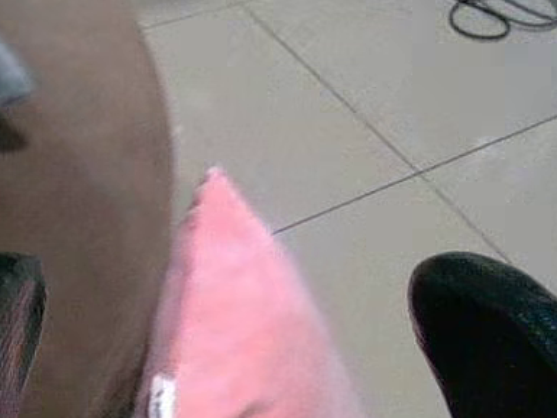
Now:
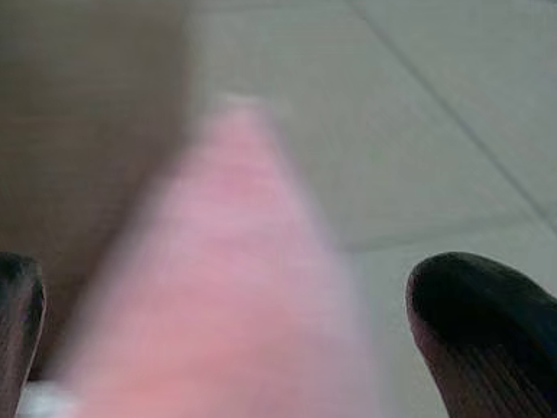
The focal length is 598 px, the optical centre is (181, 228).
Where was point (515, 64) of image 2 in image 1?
[384, 48]
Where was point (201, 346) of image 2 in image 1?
[234, 336]
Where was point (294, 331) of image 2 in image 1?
[279, 316]
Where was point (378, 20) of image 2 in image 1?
[270, 22]
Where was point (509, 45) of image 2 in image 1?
[378, 31]
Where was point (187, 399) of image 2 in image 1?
[235, 366]
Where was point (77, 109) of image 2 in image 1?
[130, 207]
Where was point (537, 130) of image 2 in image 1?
[408, 104]
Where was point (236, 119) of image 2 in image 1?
[214, 183]
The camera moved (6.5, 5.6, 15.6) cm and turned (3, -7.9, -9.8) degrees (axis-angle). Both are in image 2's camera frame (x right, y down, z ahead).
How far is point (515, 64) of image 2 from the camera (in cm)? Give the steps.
Match in image 1: (384, 48)
Lens distortion: small
Corrected for the turn = (384, 48) rotated by (-3, 7.9, 9.8) degrees = (504, 117)
Disparity in y = 117 - 64 = 53 px
Pixels from centre = 117 - 228 = -111 px
Depth = (focal length * move down - pixels from centre * move ahead) / disparity = (598 * 5.6 - (-111) * 15.6) / 53 = (3348.8 - (-1731.6)) / 53 = 5080.4 / 53 = 95.9 cm
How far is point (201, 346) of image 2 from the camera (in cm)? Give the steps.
Match in image 1: (234, 336)
Lens distortion: small
Corrected for the turn = (234, 336) rotated by (-3, 7.9, 9.8) degrees = (297, 386)
Disparity in x = 297 - 201 = 96 px
Pixels from centre = 297 - 181 = 116 px
Depth = (focal length * move right - pixels from centre * move ahead) / disparity = (598 * 6.5 - 116 * 15.6) / 96 = (3887 - 1809.6) / 96 = 2077.4 / 96 = 21.6 cm
